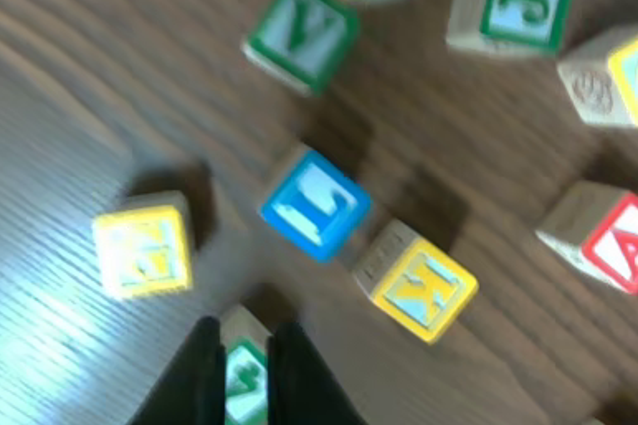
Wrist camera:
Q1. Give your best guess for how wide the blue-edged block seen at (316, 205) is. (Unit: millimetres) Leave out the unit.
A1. 34

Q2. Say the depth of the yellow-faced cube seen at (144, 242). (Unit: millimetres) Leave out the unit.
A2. 192

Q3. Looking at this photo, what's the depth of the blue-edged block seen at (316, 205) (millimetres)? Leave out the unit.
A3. 193

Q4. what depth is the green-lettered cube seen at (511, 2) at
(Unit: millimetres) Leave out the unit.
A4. 187

